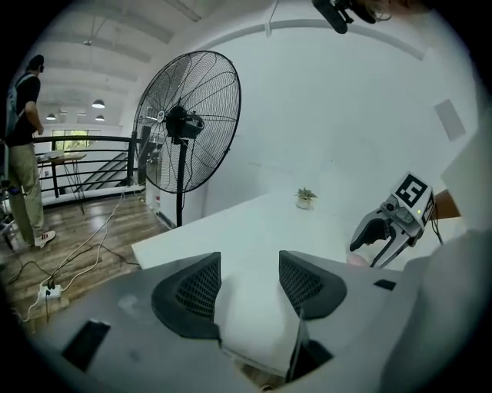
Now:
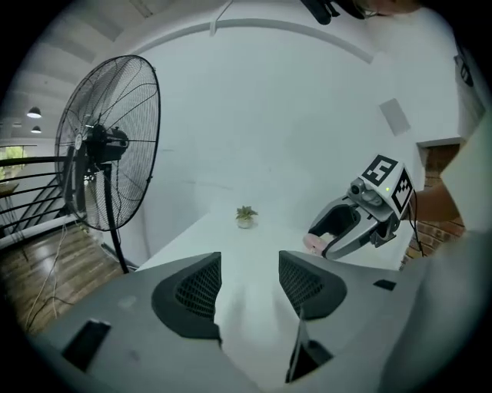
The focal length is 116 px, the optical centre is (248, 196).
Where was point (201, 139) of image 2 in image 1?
[268, 127]
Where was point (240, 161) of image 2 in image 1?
[303, 149]
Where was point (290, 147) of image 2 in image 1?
[350, 140]
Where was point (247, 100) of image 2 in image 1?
[310, 95]
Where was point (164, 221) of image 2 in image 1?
[225, 196]
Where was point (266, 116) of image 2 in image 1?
[328, 110]
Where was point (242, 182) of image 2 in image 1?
[303, 168]
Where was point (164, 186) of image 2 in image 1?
[230, 165]
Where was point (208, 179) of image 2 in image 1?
[273, 162]
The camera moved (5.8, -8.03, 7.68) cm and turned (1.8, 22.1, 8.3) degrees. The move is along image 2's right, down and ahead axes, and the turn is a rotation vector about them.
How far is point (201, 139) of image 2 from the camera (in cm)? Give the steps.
In image 1: (268, 127)
Lens distortion: too large to triangulate
Depth ≈ 50.5 cm
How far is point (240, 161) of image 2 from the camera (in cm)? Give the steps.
In image 1: (303, 149)
Lens distortion: too large to triangulate
Depth ≈ 51.1 cm
